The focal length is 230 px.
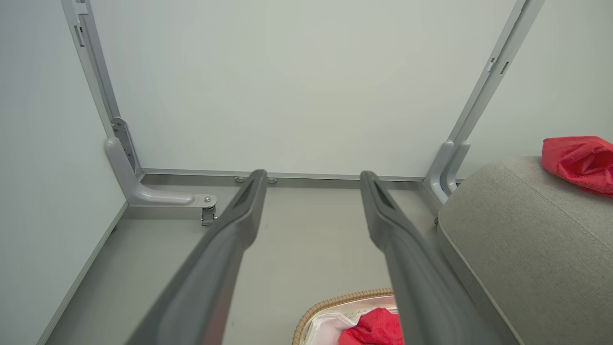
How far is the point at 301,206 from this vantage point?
0.770 meters

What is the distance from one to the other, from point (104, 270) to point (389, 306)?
62.5cm

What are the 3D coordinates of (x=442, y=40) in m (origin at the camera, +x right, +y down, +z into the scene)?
(0.353, -0.377, 0.602)

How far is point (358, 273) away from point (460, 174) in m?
0.604

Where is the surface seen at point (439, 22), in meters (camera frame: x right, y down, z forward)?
(0.332, -0.408, 0.574)

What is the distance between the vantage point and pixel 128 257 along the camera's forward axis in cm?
55.7

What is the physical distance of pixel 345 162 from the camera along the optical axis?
2.687ft

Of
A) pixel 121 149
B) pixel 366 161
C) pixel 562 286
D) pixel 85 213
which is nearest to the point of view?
pixel 562 286

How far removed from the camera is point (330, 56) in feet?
1.979

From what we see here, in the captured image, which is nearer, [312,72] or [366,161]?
[312,72]

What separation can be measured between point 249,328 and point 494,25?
947mm

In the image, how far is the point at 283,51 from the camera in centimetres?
58.6

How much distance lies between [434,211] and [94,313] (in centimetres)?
95.6

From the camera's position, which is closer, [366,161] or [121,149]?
[121,149]

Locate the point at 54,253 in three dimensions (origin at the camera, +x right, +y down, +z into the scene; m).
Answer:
(-0.426, 0.116, 0.372)

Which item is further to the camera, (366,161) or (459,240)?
(366,161)

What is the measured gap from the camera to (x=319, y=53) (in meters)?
0.596

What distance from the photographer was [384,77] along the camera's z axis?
0.651 metres

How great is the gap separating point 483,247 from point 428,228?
0.803 feet

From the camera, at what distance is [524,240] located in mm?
419

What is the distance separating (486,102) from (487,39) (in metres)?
0.195

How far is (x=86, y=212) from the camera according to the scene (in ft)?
1.491

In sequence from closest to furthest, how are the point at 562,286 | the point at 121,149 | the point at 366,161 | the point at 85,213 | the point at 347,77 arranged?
the point at 562,286, the point at 85,213, the point at 121,149, the point at 347,77, the point at 366,161
